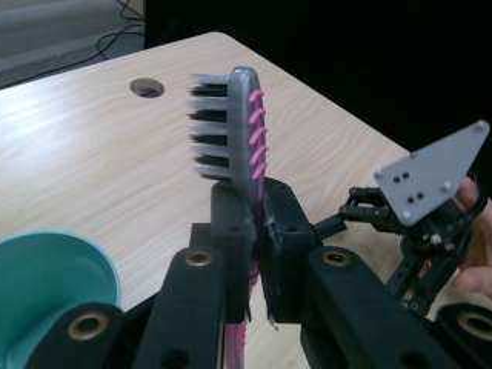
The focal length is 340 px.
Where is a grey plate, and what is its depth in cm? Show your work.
Location: (434, 171)
Edge pixels: (428, 144), (453, 194)
Span in the image = √((453 − 428)² + (194 − 144)²) = 56 px
True span ≈ 4.1 cm
Depth = focal length × true span ÷ span in the image = 340 × 4.1 ÷ 56 = 24.9 cm
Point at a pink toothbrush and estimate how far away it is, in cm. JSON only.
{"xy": [240, 139], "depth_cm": 8.6}
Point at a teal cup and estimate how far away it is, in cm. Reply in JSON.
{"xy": [23, 297], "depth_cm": 22.7}
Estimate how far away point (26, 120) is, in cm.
38.9
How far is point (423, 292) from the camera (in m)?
0.266
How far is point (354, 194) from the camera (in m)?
0.347
